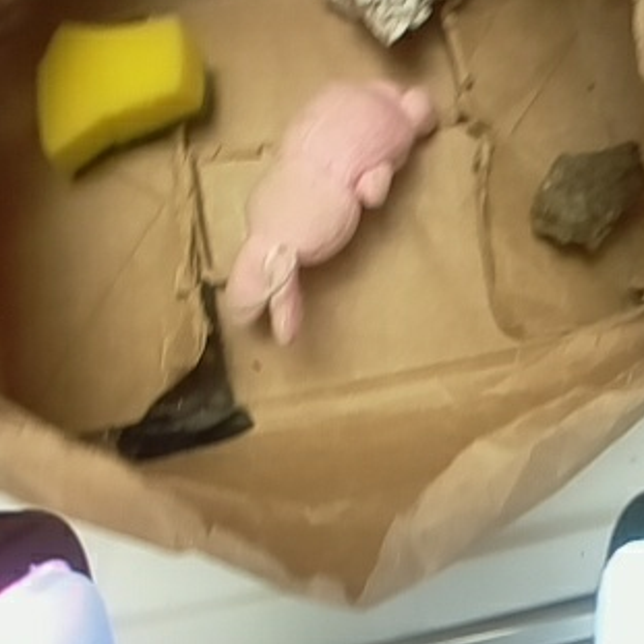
- Is the rock narrow enough to fit between fingers with a 0.8 inches opening? Return a boolean.
- false
- When the toy is moved to the paper bag at pixel (11, 324), does it go right or left in the photo?
- left
- Quick one: in the image, is the rock right of the toy or left of it?
- right
- To put the paper bag at pixel (11, 324) at the rock, which way in the frame must it move? Answer with up or down.
- up
- When the paper bag at pixel (11, 324) is moved to the toy, is the motion up or down in the image?
- up
